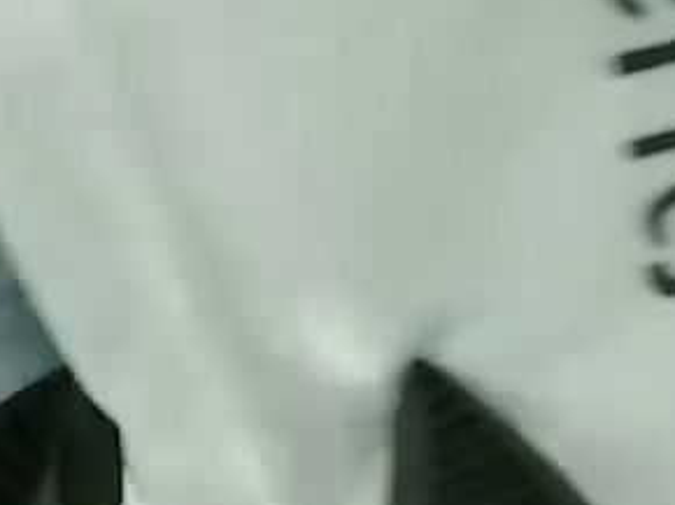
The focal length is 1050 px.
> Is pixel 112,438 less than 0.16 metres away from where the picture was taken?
yep
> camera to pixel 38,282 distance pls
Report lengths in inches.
around 4.3 inches
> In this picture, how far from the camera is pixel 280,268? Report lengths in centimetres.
around 11.6 centimetres
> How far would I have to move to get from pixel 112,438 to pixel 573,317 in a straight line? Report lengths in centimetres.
around 5.4 centimetres
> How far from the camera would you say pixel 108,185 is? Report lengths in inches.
around 4.2 inches
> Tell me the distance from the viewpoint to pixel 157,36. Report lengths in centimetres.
around 10.2 centimetres
